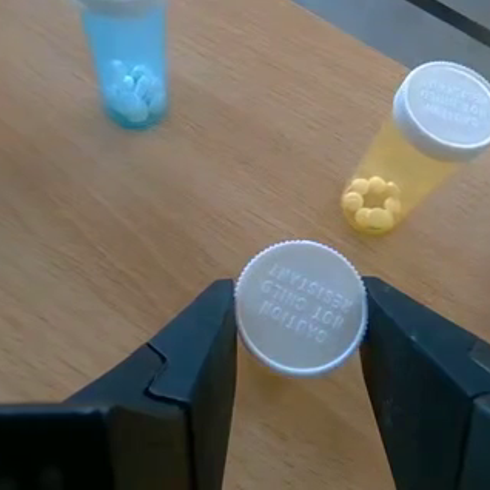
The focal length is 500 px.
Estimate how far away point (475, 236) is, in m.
0.179
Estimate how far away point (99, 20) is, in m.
0.131
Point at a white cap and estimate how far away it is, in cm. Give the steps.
Pixel: (256, 315)
Edge pixels: (301, 241), (301, 376)
Span in the image = 376 - 241 = 135 px
Physical span: about 2.6 cm
Depth = focal length * physical span / span in the image = 500 * 2.6 / 135 = 9.6 cm
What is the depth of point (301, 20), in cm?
21.1
